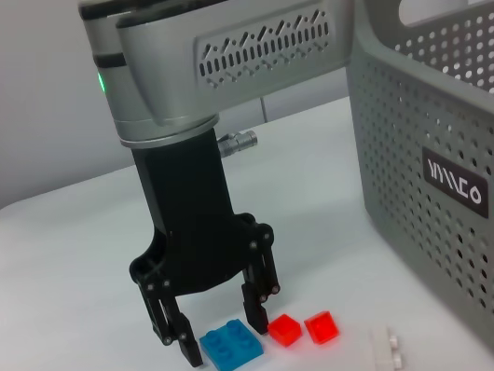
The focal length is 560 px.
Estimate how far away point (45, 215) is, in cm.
62.4
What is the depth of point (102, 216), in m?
0.588
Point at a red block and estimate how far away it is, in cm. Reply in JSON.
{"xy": [321, 325], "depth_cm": 36.3}
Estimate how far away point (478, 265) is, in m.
0.301
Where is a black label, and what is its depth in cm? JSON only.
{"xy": [461, 184], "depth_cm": 29.0}
